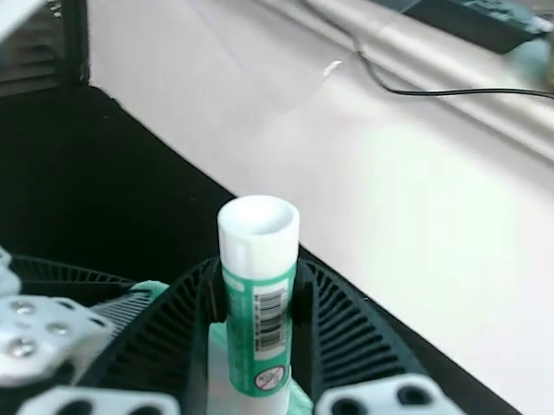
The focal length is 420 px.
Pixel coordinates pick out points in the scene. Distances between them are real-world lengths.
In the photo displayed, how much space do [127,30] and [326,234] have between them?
342 millimetres

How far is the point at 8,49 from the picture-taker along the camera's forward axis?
0.552m

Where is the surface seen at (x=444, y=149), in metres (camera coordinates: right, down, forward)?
(0.128, -0.045, 0.316)

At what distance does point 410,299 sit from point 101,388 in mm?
380

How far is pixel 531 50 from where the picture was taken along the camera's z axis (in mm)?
300

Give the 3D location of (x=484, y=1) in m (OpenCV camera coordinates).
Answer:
(0.157, -0.156, 0.311)

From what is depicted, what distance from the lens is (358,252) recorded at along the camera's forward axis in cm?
43.3

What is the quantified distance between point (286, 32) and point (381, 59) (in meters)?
0.101

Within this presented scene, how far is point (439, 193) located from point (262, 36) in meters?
0.207

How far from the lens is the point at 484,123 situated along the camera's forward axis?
0.286 metres

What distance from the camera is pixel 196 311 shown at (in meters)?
0.109

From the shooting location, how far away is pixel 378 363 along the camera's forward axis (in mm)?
88

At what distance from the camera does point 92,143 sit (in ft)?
1.801

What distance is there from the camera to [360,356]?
9.0 cm

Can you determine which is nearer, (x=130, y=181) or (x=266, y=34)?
(x=266, y=34)

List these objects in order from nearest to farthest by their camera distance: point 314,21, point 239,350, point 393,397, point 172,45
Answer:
1. point 393,397
2. point 239,350
3. point 314,21
4. point 172,45

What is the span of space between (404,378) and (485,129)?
0.255 m

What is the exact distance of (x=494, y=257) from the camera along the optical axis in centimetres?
33.6

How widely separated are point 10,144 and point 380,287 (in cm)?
46.4

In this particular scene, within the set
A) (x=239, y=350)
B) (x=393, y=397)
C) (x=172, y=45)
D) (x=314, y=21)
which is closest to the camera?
(x=393, y=397)

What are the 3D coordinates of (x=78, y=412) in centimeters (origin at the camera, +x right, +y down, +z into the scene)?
(-3.4, 3.5, 7.3)

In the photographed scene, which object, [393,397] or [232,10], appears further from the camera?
[232,10]

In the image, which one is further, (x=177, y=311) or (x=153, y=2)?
(x=153, y=2)
